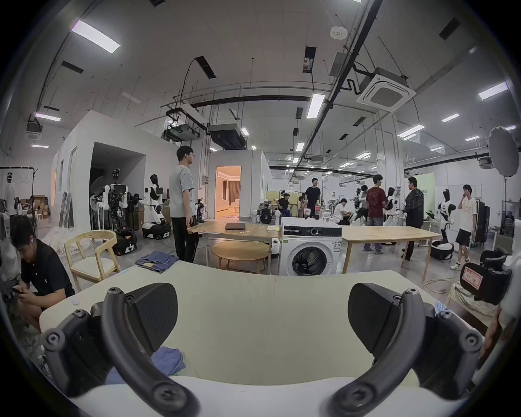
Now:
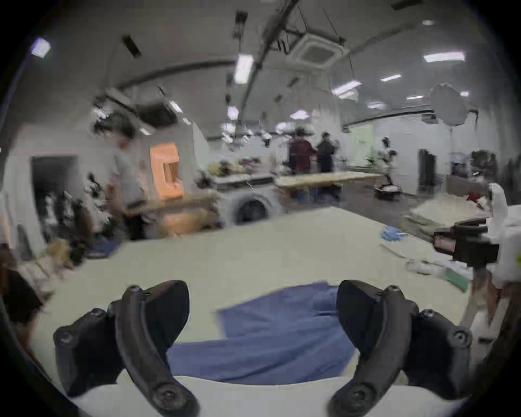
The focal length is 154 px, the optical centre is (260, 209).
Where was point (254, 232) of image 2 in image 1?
[313, 286]
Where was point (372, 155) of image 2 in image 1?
[432, 207]
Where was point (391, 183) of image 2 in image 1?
[446, 240]
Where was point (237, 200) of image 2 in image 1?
[298, 245]
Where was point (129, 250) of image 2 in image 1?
[181, 270]
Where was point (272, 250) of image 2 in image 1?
[331, 313]
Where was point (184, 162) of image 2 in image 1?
[246, 185]
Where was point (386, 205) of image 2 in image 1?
[438, 264]
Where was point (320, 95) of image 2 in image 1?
[385, 137]
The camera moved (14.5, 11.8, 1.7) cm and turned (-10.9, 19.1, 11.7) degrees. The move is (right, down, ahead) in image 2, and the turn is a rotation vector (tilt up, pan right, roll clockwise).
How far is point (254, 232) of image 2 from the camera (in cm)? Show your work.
Same point in image 1: (313, 286)
Lens distortion: too large to triangulate
Estimated depth ≈ 103.1 cm
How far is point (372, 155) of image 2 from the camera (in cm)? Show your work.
Same point in image 1: (432, 207)
Lens distortion: too large to triangulate
Estimated depth ≈ 368.6 cm
